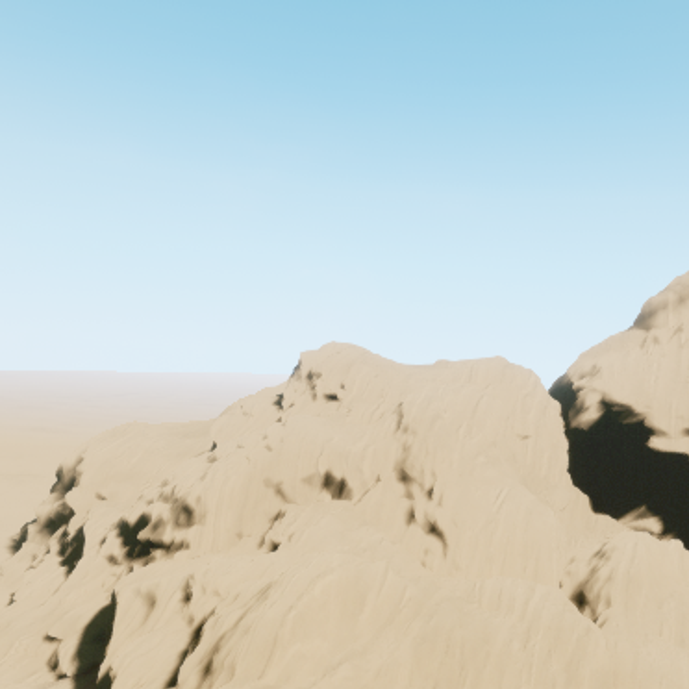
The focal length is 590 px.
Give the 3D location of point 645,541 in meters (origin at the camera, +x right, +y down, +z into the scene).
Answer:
(24.24, 15.43, 48.39)

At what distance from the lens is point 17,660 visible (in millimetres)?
52160

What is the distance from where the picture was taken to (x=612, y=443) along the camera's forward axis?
60.7m

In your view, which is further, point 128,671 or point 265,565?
point 265,565

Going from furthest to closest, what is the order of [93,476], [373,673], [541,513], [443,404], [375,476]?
[93,476], [443,404], [375,476], [541,513], [373,673]

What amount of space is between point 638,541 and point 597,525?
1056 centimetres

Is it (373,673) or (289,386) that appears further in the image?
(289,386)

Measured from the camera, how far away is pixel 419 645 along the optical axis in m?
34.8

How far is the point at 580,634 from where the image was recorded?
37934 mm

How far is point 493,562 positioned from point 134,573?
27962mm

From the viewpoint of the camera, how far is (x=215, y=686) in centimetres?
3165

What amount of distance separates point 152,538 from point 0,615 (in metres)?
16.0

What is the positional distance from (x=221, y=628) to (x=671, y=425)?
1718 inches

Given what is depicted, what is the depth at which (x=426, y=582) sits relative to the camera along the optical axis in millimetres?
43577

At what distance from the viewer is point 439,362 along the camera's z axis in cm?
7499

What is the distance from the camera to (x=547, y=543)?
47.4 m

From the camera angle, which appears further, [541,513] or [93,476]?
[93,476]

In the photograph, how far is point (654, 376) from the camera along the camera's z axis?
5901 centimetres

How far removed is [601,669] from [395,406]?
26797mm

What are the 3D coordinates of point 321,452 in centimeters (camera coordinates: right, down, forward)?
(-159, 874, 5260)

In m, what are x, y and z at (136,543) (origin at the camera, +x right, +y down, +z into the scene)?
(-17.81, 16.85, 57.71)

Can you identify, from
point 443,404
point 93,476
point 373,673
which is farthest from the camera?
point 93,476

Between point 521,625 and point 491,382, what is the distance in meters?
29.5
